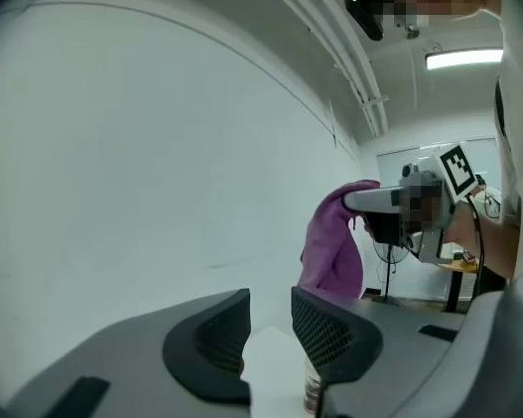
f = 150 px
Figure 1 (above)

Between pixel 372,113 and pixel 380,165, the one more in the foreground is pixel 372,113.
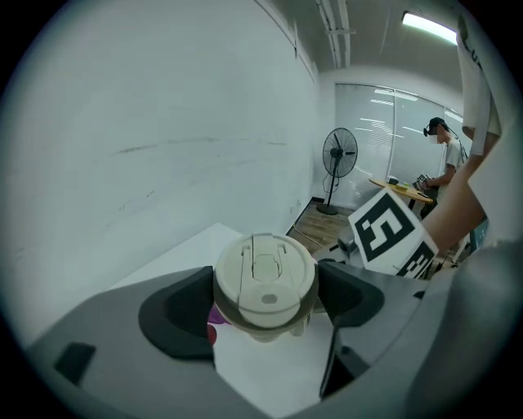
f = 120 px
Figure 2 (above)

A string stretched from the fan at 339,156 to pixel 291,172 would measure 4 ft.
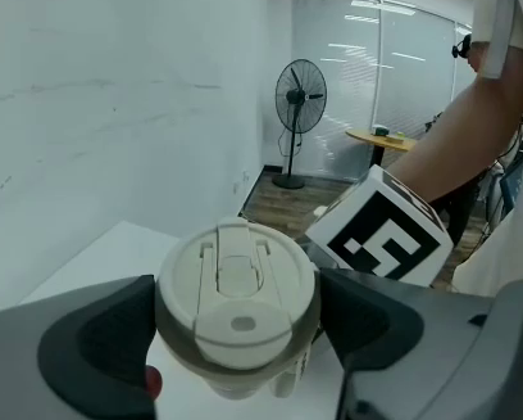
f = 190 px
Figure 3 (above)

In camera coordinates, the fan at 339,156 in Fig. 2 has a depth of 5 ft.
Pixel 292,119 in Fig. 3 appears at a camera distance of 6 ft.
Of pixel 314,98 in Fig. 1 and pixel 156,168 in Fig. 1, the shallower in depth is pixel 156,168 in Fig. 1.
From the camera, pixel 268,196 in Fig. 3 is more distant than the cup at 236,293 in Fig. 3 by 7 ft.
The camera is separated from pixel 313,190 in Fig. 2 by 8 ft.
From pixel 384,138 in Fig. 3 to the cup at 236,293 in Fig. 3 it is 7 ft.
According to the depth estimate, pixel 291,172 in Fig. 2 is 4 ft from the camera.
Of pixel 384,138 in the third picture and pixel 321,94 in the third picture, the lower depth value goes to pixel 384,138 in the third picture.
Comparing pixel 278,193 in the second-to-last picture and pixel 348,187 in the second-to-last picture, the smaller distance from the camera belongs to pixel 278,193 in the second-to-last picture.
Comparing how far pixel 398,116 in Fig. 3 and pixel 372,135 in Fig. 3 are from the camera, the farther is pixel 398,116 in Fig. 3.
